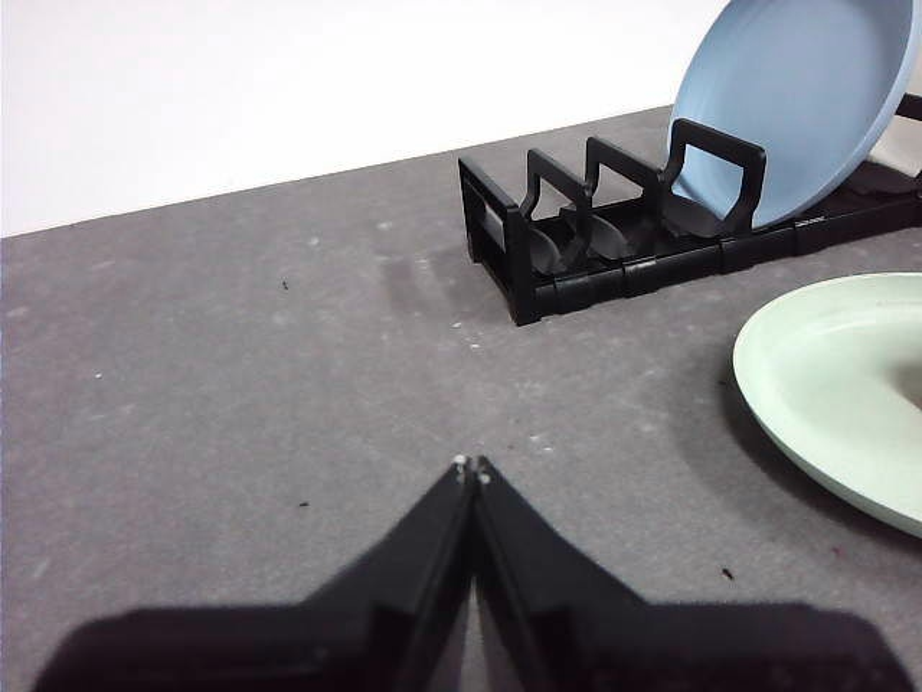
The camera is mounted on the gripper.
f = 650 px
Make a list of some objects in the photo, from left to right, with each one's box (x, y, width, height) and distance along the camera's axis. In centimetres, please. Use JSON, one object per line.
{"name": "black dish rack", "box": [458, 120, 464, 206], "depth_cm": 43.3}
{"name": "light blue plate", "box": [673, 0, 249, 226], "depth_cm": 43.7}
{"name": "pale green plate", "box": [733, 274, 189, 262], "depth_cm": 33.4}

